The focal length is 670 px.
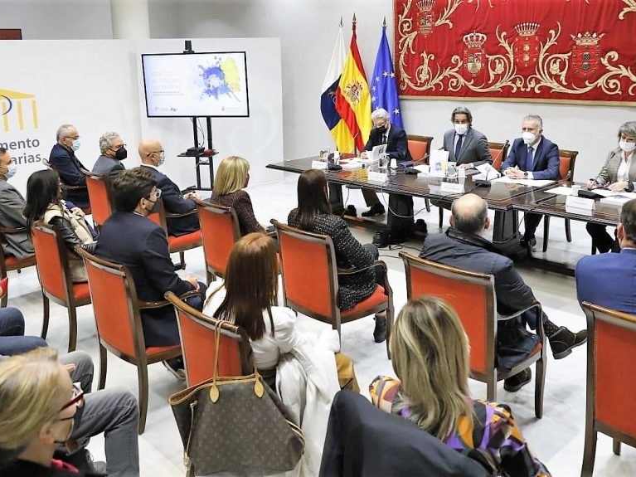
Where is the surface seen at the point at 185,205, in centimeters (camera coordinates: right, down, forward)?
(-98, -24, 489)

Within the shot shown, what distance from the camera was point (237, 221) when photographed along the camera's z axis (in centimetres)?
404

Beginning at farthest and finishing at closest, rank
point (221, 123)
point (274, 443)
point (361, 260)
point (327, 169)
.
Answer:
point (221, 123) > point (327, 169) > point (361, 260) > point (274, 443)

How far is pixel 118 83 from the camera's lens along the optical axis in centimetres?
797

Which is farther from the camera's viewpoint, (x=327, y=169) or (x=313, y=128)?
(x=313, y=128)

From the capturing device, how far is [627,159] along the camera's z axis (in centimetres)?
503

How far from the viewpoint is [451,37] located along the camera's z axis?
7.49m

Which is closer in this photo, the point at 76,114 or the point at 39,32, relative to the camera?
the point at 76,114

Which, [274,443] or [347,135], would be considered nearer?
[274,443]

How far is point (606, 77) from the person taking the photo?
21.1 ft

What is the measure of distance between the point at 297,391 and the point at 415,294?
862 mm

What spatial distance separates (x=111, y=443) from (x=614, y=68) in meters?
5.81

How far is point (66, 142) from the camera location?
232 inches

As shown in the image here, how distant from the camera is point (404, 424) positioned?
1.52m

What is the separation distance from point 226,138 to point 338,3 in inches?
88.5

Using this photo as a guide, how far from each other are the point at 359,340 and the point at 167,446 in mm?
1469

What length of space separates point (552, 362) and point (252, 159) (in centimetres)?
570

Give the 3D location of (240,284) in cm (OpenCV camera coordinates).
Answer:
(-28, 16, 234)

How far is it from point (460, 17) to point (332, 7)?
1961mm

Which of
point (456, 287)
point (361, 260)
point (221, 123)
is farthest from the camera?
point (221, 123)

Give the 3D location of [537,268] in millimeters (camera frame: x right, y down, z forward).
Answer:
(1711, 233, 5273)

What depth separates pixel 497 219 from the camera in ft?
16.5

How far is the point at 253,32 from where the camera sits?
9930 millimetres
